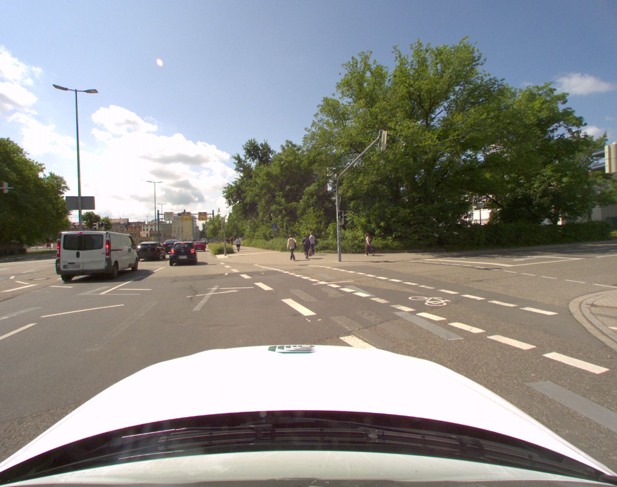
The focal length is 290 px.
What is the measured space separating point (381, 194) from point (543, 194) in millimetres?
14643

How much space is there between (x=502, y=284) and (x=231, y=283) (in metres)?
8.30

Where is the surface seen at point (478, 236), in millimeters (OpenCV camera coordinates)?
(13606, -585, 24218)

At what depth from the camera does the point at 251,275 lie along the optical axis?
11544mm

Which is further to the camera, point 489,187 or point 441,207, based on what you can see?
point 489,187

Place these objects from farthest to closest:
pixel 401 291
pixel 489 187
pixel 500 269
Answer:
pixel 489 187, pixel 500 269, pixel 401 291

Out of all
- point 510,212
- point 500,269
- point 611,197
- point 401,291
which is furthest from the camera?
point 611,197

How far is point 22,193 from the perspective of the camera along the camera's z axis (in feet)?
123

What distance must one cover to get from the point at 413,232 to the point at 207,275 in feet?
56.5

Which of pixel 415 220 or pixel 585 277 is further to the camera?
pixel 415 220

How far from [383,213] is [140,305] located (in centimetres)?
2011

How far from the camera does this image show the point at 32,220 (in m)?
39.4

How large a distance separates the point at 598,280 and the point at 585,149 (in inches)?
1118

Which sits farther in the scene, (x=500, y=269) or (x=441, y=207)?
(x=441, y=207)

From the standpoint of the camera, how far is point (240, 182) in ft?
178

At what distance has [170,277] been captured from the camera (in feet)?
38.4

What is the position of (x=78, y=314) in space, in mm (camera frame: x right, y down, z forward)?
(-4800, 1464, 5641)

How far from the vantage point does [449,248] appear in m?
23.2

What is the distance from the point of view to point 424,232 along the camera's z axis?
23.1m

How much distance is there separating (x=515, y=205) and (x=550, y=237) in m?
4.01

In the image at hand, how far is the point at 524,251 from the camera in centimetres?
2118

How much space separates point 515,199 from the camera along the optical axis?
29513 millimetres

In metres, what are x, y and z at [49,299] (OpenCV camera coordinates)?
(-6.87, 1.48, 7.09)
